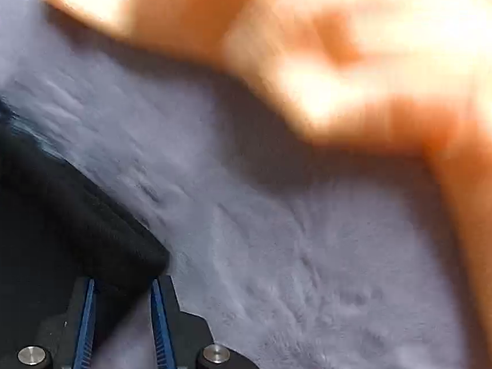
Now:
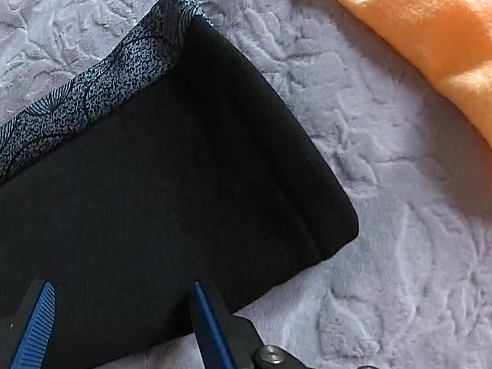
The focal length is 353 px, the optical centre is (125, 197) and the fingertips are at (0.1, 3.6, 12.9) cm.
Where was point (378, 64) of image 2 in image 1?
[160, 79]
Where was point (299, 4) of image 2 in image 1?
[79, 52]
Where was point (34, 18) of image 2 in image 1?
out of view
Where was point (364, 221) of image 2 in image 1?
[182, 238]
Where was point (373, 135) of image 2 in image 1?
[170, 151]
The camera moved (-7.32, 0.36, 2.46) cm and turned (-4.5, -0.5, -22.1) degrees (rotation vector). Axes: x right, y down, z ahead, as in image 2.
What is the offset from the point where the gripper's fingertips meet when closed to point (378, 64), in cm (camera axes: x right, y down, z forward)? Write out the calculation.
Match in image 1: (160, 79)
Lens distortion: too large to triangulate
Depth: about 11.4 cm
Right of the camera: about 10.8 cm
Down from the camera: about -5.7 cm
From the fingertips = (right, down, depth) - fingertips = (10.8, -5.7, 11.4) - (0.1, 3.6, 12.9) = (10.7, -9.3, -1.5) cm
Would the fingertips close on that exact spot? no
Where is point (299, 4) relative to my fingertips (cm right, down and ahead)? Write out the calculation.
Match in image 1: (79, 52)
Lens distortion: too large to triangulate
Depth: about 13.5 cm
Right of the camera: about 8.3 cm
Down from the camera: about -9.2 cm
From the fingertips = (right, down, depth) - fingertips = (8.3, -9.2, 13.5) - (0.1, 3.6, 12.9) = (8.2, -12.8, 0.6) cm
Would the fingertips close on that exact spot? no
